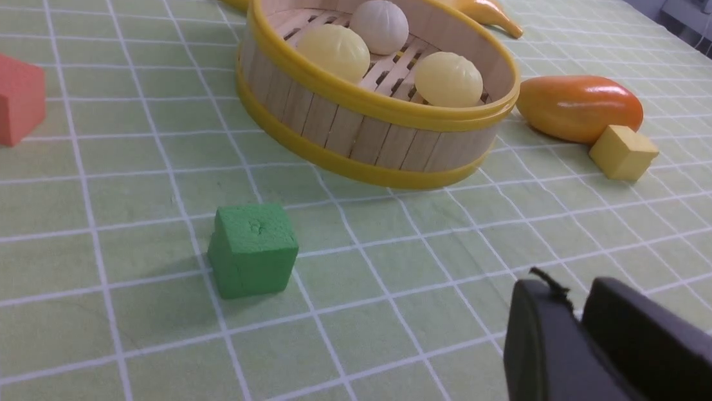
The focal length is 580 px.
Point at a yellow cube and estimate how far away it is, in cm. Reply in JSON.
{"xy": [624, 152], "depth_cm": 48.6}
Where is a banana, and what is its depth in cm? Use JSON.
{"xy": [470, 0], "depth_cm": 66.4}
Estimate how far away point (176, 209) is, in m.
0.33
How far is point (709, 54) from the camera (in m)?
1.16
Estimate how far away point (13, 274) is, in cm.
26.6
